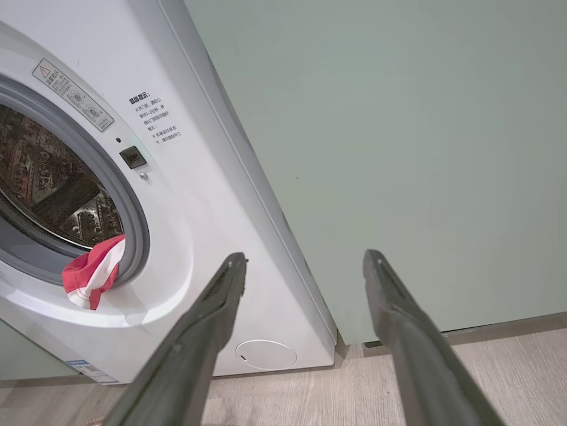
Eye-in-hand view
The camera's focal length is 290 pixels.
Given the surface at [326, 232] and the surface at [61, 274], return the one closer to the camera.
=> surface at [326, 232]
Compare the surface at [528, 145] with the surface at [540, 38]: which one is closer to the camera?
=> surface at [540, 38]
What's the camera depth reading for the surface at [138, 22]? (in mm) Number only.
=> 233
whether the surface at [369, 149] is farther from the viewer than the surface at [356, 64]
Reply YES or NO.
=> YES
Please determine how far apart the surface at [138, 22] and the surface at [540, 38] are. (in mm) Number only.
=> 320
